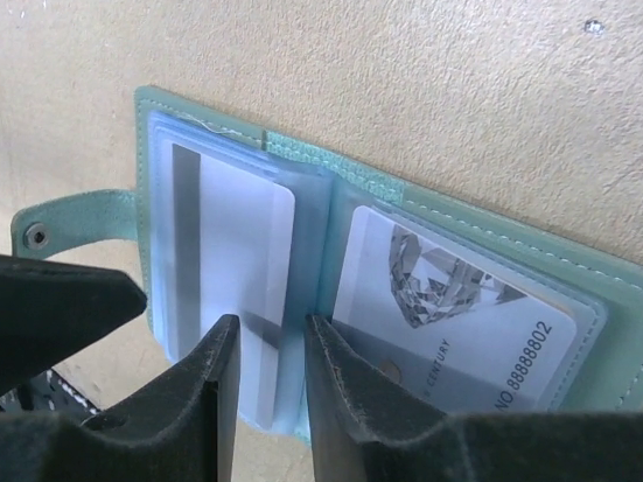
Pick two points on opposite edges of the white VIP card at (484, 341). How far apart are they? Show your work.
Actual size ≈ 5.6 cm
Edge pixels: (342, 273), (567, 381)
Size in the image = sqrt((567 - 342)^2 + (381 - 273)^2) = 250 px
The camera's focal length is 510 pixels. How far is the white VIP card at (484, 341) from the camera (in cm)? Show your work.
Distance = focal length * actual size / size in the image = 510 * 5.6 / 250 = 11.4 cm
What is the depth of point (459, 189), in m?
0.111
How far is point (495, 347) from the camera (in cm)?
11.1
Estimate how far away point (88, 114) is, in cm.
19.7
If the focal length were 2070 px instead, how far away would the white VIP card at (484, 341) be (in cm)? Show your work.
Distance = focal length * actual size / size in the image = 2070 * 5.6 / 250 = 46.4 cm
